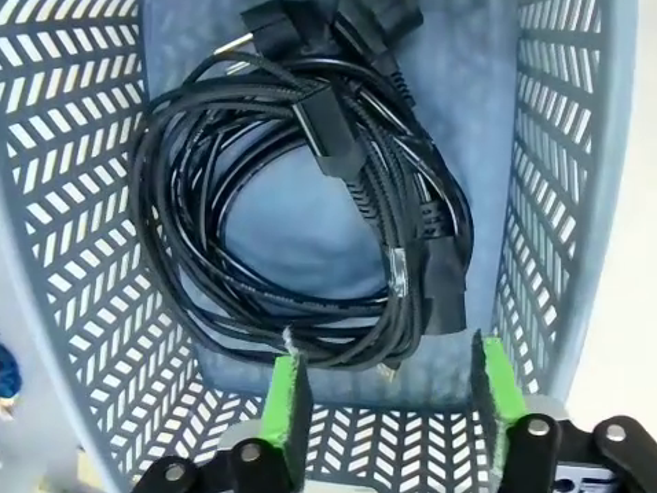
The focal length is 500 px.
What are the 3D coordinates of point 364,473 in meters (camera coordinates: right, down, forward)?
(0.023, 0.141, 0.288)

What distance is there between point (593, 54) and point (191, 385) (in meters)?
0.32

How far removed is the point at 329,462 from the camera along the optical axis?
0.30 meters

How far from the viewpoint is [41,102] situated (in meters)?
0.19

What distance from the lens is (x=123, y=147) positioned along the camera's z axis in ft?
0.82

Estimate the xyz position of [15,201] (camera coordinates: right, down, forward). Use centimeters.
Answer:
(-13.1, -2.0, 18.0)

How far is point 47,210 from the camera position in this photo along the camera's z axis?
199 mm

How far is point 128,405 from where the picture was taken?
0.27 m

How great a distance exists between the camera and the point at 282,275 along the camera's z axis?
30.5 cm

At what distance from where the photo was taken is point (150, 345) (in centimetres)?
29.0

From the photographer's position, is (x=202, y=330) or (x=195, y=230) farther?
(x=202, y=330)

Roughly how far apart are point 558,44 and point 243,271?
0.21 m

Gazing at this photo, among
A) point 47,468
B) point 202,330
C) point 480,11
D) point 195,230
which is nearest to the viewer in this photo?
point 480,11

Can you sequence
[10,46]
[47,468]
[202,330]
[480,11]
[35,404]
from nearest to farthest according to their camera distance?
1. [10,46]
2. [480,11]
3. [202,330]
4. [35,404]
5. [47,468]

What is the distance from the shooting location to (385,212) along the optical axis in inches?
7.74

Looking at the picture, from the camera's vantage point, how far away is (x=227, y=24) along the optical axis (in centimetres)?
24.3

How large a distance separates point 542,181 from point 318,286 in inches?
6.16

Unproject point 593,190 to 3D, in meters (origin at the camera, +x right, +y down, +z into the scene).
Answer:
(0.077, -0.017, 0.131)

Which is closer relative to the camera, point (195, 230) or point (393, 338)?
point (393, 338)

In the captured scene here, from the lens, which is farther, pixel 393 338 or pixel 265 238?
pixel 265 238

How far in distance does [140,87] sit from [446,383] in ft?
0.87

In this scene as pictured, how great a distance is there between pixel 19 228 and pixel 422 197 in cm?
17.3

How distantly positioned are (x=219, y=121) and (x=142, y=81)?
0.06m
